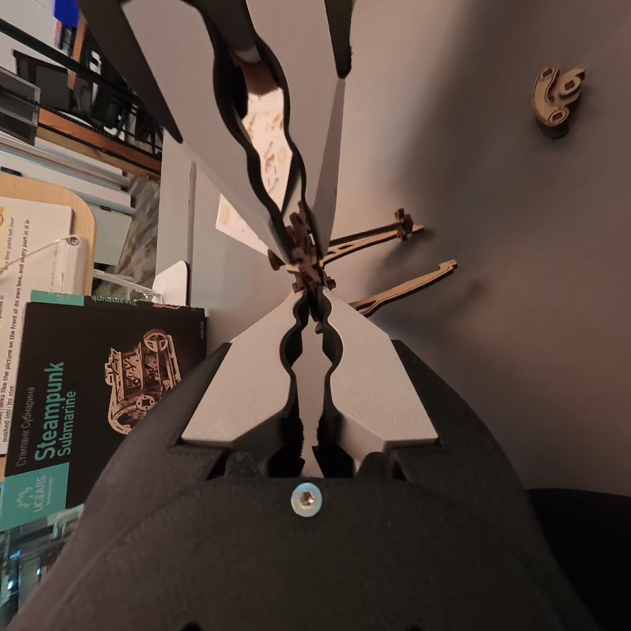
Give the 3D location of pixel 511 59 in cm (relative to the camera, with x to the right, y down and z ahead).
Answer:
(10.9, -14.2, 14.7)

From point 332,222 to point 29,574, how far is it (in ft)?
17.025

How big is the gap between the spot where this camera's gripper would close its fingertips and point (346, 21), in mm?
106

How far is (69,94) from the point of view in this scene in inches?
80.18

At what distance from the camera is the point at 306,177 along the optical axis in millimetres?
106

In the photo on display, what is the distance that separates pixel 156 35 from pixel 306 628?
15.8 centimetres

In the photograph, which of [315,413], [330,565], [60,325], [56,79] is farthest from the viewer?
[56,79]

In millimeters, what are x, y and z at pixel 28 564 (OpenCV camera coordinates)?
(-3275, 2836, 3020)

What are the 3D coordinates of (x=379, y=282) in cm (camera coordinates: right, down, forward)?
(4.6, -2.4, 19.2)

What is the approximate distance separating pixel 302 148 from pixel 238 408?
9.6cm

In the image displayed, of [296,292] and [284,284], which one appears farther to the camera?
[284,284]

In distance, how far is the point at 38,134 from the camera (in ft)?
6.486

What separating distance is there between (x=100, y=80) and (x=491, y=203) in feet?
6.901

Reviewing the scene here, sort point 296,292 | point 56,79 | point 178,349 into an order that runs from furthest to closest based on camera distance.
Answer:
point 56,79, point 178,349, point 296,292

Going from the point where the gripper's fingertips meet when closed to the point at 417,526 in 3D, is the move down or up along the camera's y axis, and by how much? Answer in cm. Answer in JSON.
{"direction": "down", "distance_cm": 5.2}

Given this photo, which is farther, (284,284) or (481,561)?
(284,284)

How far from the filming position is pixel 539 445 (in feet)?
0.414

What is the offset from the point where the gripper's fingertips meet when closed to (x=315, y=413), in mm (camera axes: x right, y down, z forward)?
(1, 96, 69)

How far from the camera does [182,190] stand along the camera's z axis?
0.475 metres

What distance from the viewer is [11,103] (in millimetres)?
1479

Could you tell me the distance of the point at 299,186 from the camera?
26.0 cm

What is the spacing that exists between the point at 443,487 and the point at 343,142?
9.86 inches

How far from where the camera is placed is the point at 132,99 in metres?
1.510

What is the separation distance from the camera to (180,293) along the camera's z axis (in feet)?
1.410

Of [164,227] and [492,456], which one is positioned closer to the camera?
[492,456]

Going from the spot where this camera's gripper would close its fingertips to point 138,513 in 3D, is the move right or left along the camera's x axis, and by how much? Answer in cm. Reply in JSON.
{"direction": "left", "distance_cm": 3.4}

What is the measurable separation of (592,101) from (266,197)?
0.159 metres
